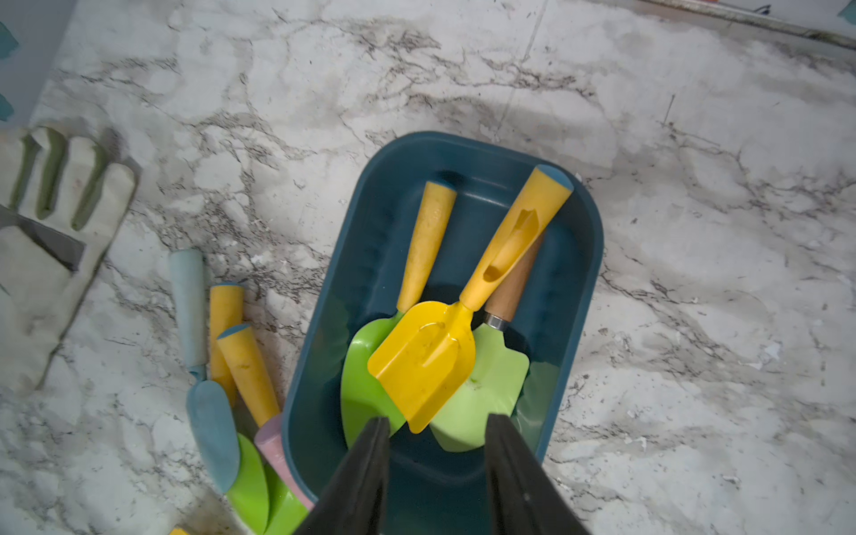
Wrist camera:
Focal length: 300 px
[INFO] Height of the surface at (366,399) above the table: 2.6 centimeters.
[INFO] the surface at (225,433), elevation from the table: 3.3 centimeters.
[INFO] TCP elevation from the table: 16.0 centimeters.
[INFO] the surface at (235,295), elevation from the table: 1.7 centimeters.
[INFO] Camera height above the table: 25.7 centimeters.
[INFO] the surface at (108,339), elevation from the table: 0.0 centimeters.
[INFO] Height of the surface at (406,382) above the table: 3.8 centimeters.
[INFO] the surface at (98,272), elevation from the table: 0.0 centimeters.
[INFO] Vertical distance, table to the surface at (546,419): 6.5 centimeters.
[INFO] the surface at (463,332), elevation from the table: 4.5 centimeters.
